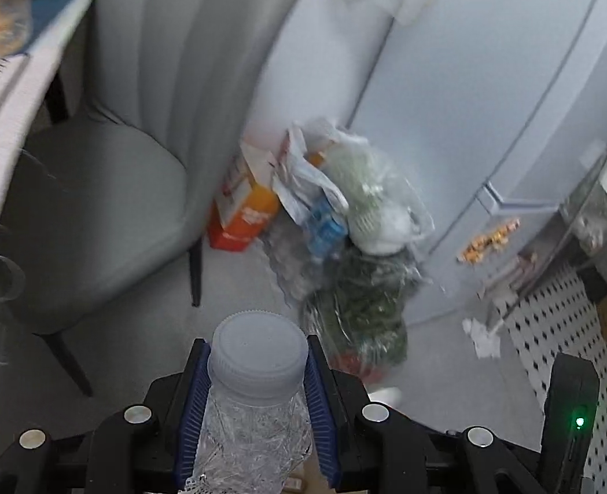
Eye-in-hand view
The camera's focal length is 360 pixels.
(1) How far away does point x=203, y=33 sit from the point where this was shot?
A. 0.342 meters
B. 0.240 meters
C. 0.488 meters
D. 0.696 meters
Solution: C.
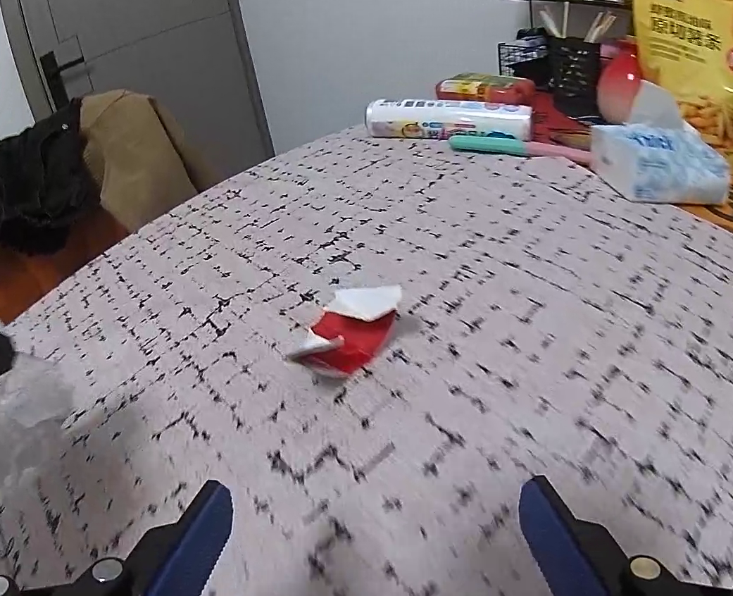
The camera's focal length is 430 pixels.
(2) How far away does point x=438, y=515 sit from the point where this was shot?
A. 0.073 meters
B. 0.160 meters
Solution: B.
